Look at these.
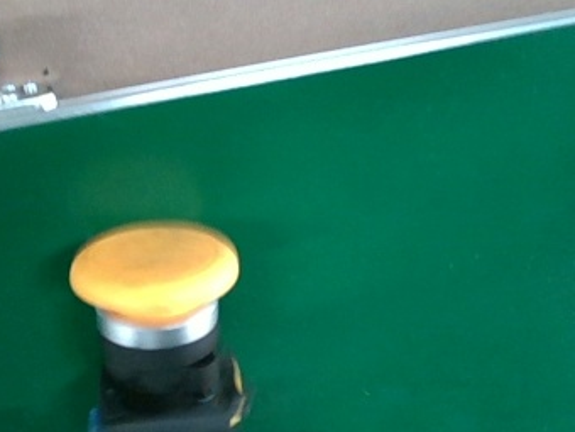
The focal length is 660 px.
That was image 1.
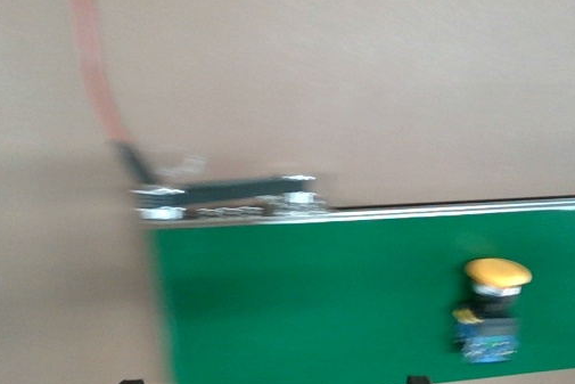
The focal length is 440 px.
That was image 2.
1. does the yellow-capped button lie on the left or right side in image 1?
left
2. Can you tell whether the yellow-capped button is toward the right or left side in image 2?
right
